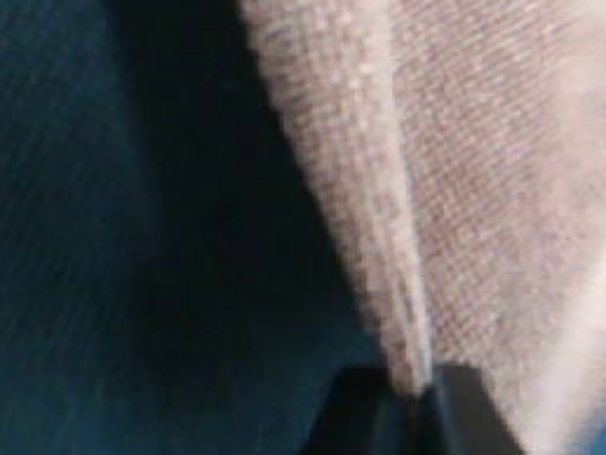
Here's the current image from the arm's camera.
Query: How much distance separates the camera from point (137,1)? In cm, please. No need to be exact. Answer in JSON.
Result: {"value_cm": 15}
Query: Of the two, point (553,254) and point (268,141), which one is farther back? Answer in JSON.
Result: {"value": "point (553,254)"}
Query: dist point (137,1) to point (513,350)? In cm, please. No need to be exact. Answer in JSON.
Result: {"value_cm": 8}
Query: distance camera point (513,350)
In cm, please. No need to be exact. Answer in JSON.
Result: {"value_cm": 19}
Query: Depth of point (250,123) from the viewer? In cm, please. No need to be exact. Answer in JSON.
Result: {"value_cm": 16}
Query: What's the camera's distance to point (320,388)? In cm, please. No need to be exact. Answer in JSON.
Result: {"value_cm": 17}
Query: How far back from the lens is point (200,439)? In cm, please. No need to be exact. Answer in JSON.
Result: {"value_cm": 16}
